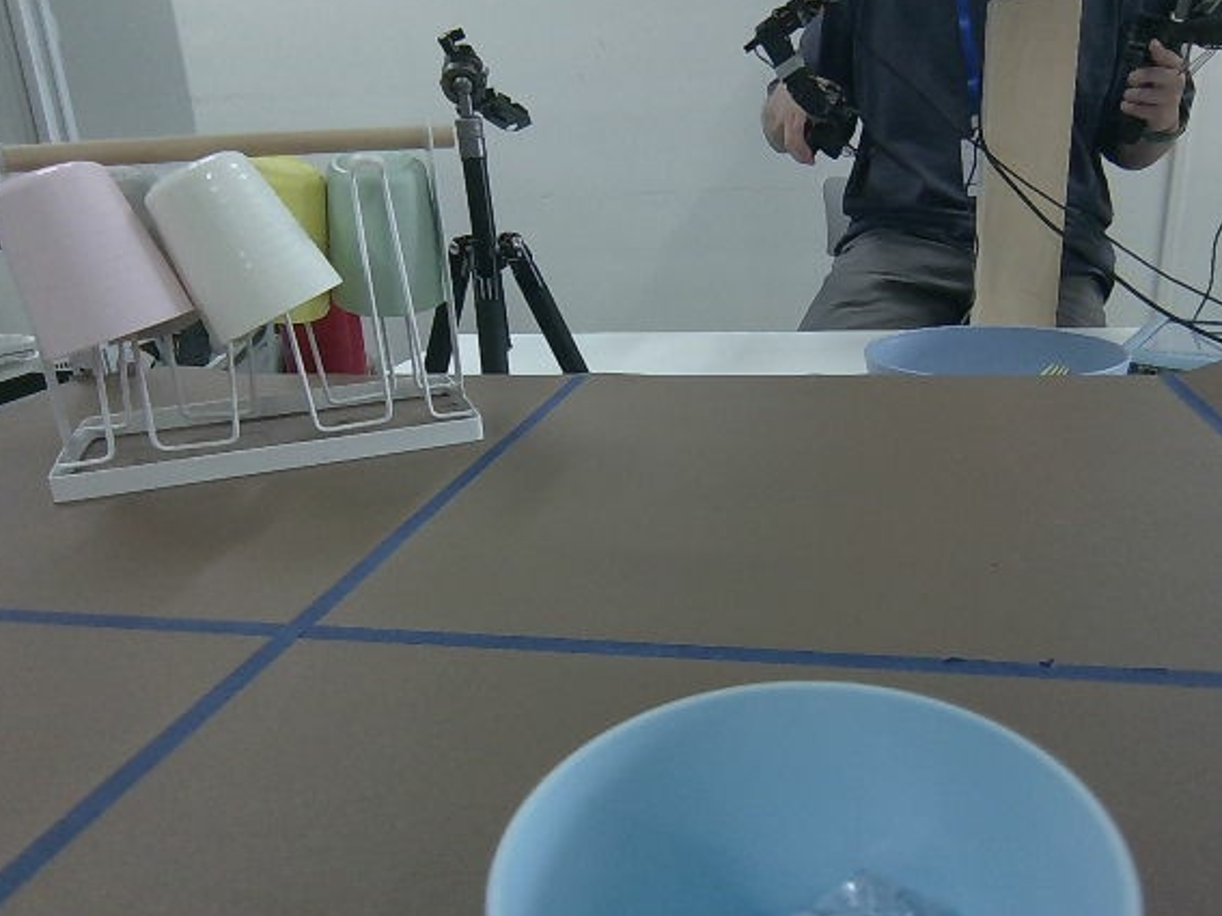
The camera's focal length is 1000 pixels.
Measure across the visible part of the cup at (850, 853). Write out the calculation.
Actual size ≈ 10.1 cm
Edges: (498, 853), (1128, 853)
Size in pixels = 1128 − 498 = 630 px
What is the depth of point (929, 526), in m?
0.44
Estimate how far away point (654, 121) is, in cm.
246.5
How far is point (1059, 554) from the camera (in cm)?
40.6
